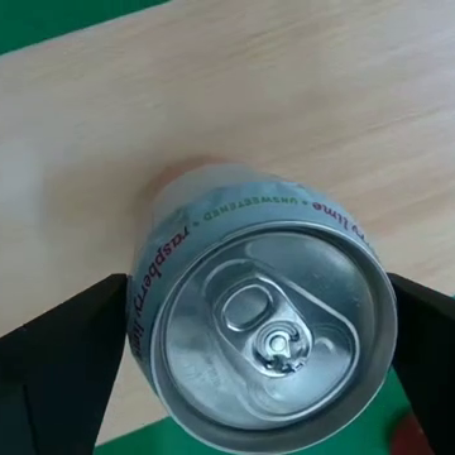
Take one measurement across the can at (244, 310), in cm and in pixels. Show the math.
Real size ≈ 6.2 cm
Edges: (131, 278), (392, 353)
Size in pixels = √((392 − 131)² + (353 − 278)²) = 272 px
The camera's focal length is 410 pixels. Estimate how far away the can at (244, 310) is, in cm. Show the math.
Depth = focal length × real size ÷ size in pixels = 410 × 6.2 ÷ 272 = 9.3 cm
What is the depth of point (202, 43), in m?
0.188
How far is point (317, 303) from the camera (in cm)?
9.1
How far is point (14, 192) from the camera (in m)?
0.187
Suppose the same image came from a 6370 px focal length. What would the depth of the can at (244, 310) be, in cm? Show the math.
Depth = focal length × real size ÷ size in pixels = 6370 × 6.2 ÷ 272 = 145.2 cm
